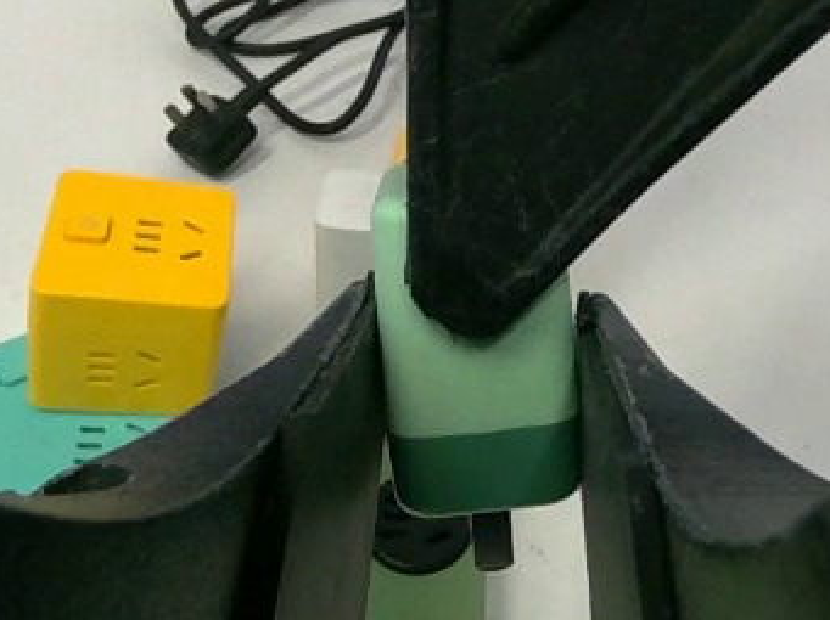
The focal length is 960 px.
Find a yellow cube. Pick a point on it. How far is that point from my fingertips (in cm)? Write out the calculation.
Where the fingertips would meet: at (489, 311), depth ~ 14.9 cm
Yellow cube: at (132, 275), depth ~ 30.0 cm
Ahead = object depth - fingertip depth = 30.0 - 14.9 = 15.1 cm
Right of the fingertips ~ -11.9 cm
Down from the fingertips ~ 0.7 cm
Total distance = sqrt(ahead**2 + right**2 + down**2) = sqrt(15.1**2 + (-11.9)**2 + 0.7**2) = 19.2 cm
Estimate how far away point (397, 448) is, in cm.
13.1
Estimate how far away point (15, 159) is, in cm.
47.2
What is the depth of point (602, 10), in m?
0.111
